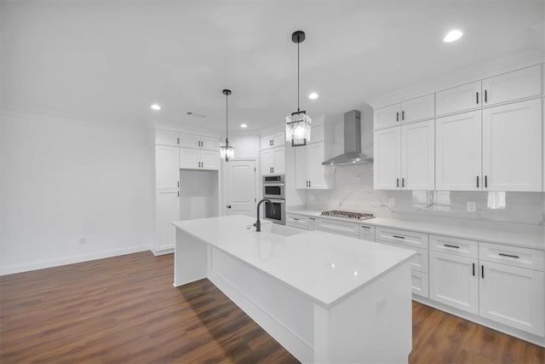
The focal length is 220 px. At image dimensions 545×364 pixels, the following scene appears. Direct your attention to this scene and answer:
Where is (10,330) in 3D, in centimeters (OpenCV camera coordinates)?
(-246, 139, 209)

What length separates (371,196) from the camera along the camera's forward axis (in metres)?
3.47

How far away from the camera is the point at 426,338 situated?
194 centimetres

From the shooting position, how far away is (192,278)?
3076 mm

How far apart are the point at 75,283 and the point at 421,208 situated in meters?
4.79

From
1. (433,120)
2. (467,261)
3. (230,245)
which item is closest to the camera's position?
(230,245)

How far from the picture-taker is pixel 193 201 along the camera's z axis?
508cm

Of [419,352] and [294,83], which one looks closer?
[419,352]

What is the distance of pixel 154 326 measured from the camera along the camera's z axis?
2148mm

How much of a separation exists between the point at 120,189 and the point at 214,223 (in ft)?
8.91

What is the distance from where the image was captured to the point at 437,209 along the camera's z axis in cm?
281

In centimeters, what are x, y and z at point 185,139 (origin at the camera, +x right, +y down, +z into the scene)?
(-176, -86, 449)

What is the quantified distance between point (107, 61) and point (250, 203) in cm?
335

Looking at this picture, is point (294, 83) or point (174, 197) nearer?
point (294, 83)

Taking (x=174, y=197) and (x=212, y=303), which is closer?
(x=212, y=303)

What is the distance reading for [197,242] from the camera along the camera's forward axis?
3.16 meters

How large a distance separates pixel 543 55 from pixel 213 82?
3.01m

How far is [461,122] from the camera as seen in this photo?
233 centimetres

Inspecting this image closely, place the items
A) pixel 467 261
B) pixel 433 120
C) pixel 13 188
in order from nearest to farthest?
pixel 467 261
pixel 433 120
pixel 13 188

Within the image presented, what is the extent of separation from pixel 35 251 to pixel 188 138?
3011 mm

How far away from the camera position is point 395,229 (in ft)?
8.66

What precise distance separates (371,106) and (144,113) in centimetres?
350

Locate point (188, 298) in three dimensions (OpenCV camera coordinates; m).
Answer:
(-1.00, 1.39, 2.66)
